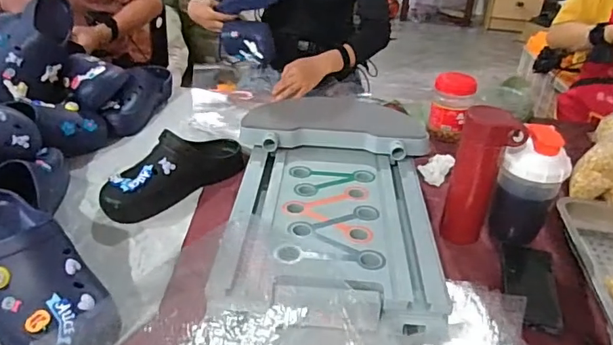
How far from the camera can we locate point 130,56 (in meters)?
1.714

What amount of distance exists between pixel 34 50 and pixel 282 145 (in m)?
0.539

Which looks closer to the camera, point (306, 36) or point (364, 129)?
point (364, 129)

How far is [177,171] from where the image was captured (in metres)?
0.850

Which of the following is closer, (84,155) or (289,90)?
(84,155)

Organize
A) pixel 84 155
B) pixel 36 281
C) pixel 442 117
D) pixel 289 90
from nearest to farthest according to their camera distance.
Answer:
pixel 36 281, pixel 84 155, pixel 442 117, pixel 289 90

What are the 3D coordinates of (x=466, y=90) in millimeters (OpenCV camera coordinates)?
(368, -187, 1113)

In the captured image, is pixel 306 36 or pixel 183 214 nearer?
pixel 183 214

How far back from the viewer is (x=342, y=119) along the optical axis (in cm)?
93.4

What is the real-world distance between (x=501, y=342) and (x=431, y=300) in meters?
0.101

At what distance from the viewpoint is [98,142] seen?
0.998m

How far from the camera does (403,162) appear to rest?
88.7 centimetres

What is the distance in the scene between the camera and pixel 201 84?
4.515 ft

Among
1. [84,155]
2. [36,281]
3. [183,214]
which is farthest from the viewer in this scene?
[84,155]

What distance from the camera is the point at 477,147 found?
2.357ft

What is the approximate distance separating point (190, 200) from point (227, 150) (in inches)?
5.18

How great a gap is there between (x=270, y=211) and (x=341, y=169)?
0.611 ft

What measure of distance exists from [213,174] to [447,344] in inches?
20.23

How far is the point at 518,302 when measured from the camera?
0.645m

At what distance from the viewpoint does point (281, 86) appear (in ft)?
4.262

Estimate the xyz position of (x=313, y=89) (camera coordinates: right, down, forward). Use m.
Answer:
(0.019, -0.226, 1.320)

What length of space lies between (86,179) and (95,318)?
0.431m

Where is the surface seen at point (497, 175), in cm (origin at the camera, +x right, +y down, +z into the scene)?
(29.7, 0.5, 75.6)
